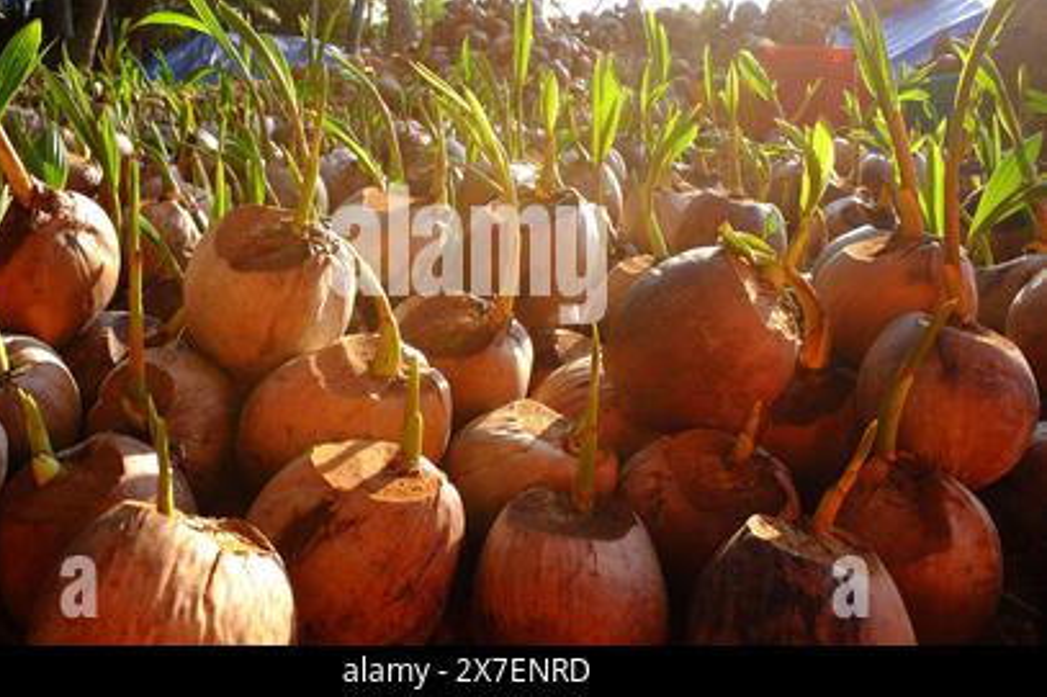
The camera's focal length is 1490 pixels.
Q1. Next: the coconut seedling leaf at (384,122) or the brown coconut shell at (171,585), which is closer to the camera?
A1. the brown coconut shell

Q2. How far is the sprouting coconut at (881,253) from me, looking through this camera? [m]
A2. 1.56 m

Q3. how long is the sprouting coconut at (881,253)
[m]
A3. 0.35 m

